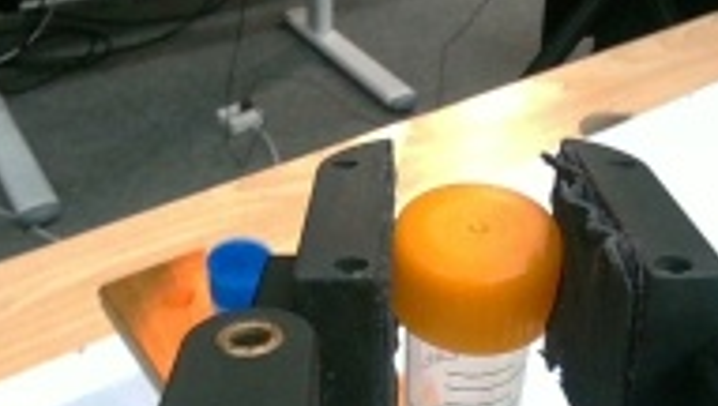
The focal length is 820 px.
Input: please estimate depth for the orange-capped tube near (468,370)
A rough figure will do.
Output: The depth is 0.09 m.
Input: please estimate depth for the point at (674,80)
A rough figure will do.
Output: The depth is 0.58 m.
Input: please estimate depth for the point at (39,84)
A rough figure will do.
Output: The depth is 1.76 m.
Input: please estimate depth for the point at (622,189)
A rough figure will do.
Output: The depth is 0.09 m.
Input: please estimate depth for the point at (625,216)
A rough figure will do.
Output: The depth is 0.08 m.
Input: please estimate depth for the point at (599,246)
A rough figure will do.
Output: The depth is 0.08 m.
Input: Please estimate how far the point at (39,84) lies from the orange-capped tube near (468,370). A rough figure will do.
Output: Best guess: 1.83 m.
